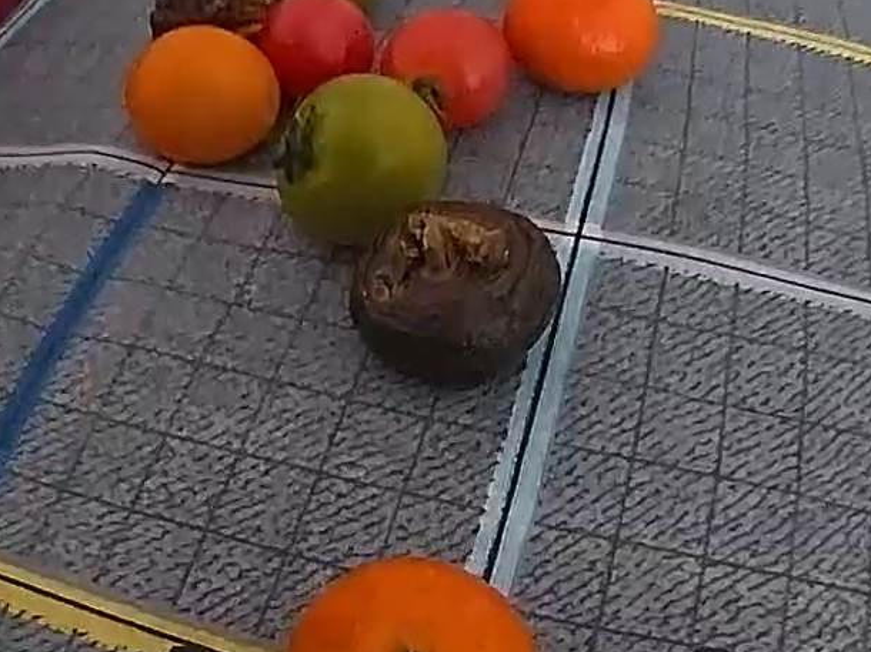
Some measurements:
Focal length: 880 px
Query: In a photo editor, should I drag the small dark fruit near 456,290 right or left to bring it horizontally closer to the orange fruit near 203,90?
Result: left
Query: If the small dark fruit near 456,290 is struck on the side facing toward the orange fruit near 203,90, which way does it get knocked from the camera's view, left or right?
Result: right
